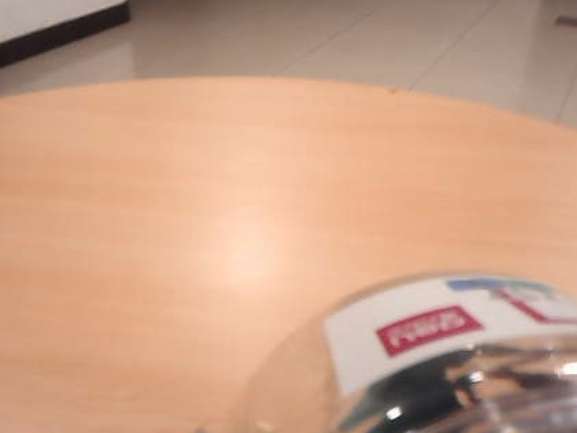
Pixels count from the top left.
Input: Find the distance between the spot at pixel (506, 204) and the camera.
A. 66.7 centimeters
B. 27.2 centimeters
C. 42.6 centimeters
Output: C. 42.6 centimeters
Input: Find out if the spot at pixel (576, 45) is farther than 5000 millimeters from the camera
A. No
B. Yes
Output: A. No
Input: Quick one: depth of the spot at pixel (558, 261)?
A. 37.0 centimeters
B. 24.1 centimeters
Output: A. 37.0 centimeters
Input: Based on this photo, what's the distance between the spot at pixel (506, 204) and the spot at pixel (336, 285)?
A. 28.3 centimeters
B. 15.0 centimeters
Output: B. 15.0 centimeters
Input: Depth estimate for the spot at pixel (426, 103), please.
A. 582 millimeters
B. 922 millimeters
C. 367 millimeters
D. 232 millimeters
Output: A. 582 millimeters
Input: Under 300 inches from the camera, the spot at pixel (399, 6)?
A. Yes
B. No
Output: A. Yes
